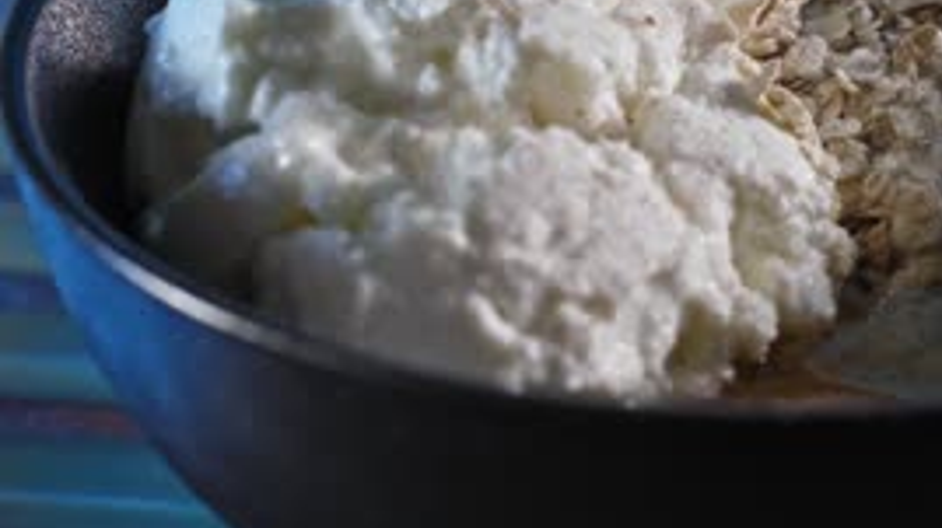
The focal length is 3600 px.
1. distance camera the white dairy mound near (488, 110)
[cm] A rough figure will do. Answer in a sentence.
In this image, the depth of the white dairy mound near (488, 110) is roughly 42 cm.
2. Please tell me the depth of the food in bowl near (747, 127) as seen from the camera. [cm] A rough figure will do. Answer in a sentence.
Seen from the camera, the food in bowl near (747, 127) lies at a depth of 44 cm.
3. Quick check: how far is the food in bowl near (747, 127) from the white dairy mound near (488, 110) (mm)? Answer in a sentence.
Going straight from the food in bowl near (747, 127) to the white dairy mound near (488, 110) covers 36 mm.
